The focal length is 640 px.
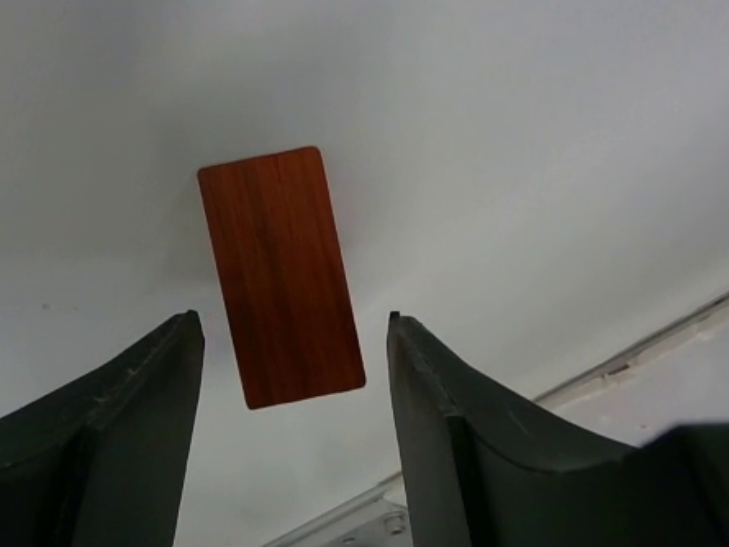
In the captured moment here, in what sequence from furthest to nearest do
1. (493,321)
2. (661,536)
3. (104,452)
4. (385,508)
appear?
(385,508), (493,321), (104,452), (661,536)

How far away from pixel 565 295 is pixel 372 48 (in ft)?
0.40

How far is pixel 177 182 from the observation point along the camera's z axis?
0.490 ft

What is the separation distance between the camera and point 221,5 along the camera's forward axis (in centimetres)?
11.9

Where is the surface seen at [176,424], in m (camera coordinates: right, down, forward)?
(-0.036, 0.029, 0.121)

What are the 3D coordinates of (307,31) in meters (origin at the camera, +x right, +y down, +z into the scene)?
(-0.012, -0.049, 0.127)

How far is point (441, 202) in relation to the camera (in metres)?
0.17

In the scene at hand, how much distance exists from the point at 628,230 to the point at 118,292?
151 mm

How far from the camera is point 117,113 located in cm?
13.2

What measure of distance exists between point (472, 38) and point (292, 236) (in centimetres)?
5.9

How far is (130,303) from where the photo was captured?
0.586 feet

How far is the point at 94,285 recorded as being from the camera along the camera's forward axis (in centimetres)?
17.0

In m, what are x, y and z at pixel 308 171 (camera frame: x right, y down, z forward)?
(-0.013, -0.024, 0.149)

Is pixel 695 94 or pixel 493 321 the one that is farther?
pixel 493 321

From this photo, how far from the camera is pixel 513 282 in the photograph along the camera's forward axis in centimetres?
20.8

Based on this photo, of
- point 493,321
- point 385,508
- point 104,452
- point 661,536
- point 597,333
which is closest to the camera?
point 661,536

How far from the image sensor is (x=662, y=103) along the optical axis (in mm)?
163

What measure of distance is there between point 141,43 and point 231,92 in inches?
0.83

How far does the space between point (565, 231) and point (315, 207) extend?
0.08 m

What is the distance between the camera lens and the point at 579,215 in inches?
7.45

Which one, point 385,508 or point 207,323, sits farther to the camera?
point 385,508

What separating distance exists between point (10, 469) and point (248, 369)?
8.8 centimetres

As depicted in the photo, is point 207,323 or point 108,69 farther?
point 207,323
